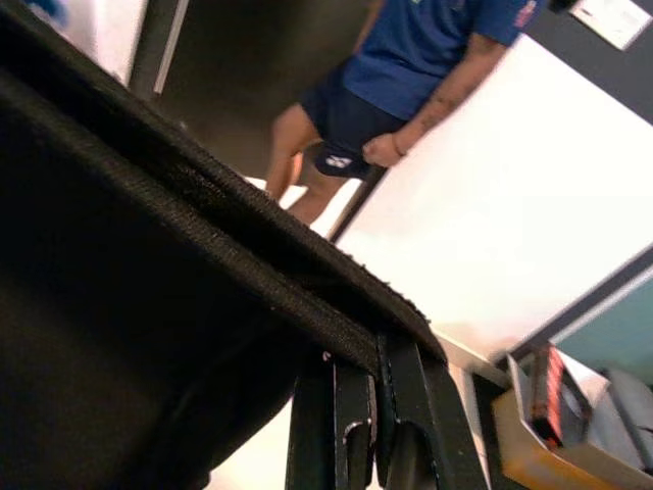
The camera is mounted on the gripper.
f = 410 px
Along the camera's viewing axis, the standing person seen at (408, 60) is 91.1 cm out.
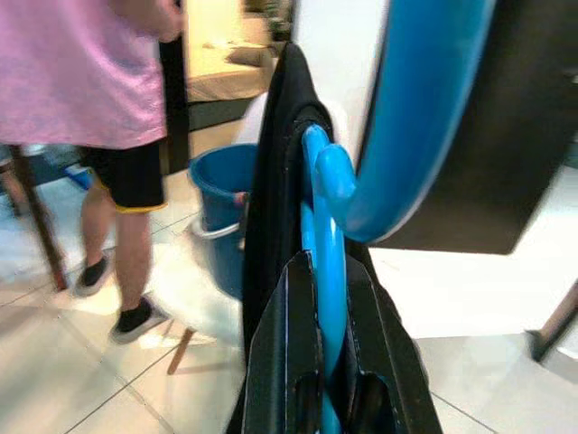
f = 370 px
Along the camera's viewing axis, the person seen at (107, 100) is 68.8 cm out.
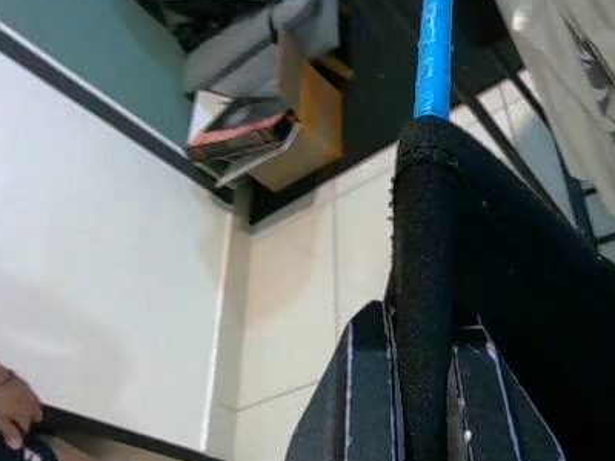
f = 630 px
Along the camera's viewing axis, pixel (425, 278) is 8.8 cm out.
